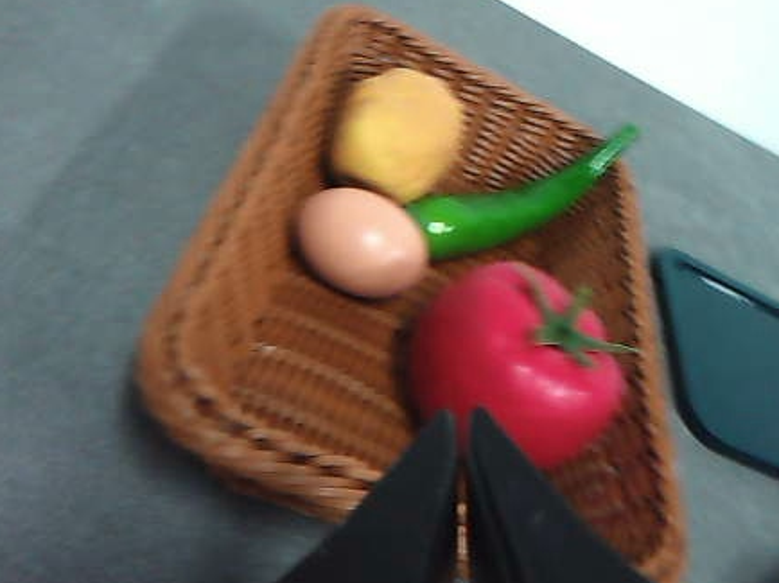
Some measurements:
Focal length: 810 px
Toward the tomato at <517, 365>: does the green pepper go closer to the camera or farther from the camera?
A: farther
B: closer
B
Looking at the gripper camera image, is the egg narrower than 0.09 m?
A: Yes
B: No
A
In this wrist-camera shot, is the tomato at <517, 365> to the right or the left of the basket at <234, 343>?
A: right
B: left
A
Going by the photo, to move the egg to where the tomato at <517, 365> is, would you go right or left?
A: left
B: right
B
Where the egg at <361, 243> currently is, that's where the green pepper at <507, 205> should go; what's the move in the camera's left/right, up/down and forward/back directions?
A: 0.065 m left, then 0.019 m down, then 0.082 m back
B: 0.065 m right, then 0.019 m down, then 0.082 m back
A
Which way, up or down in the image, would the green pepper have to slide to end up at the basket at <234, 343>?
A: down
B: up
A
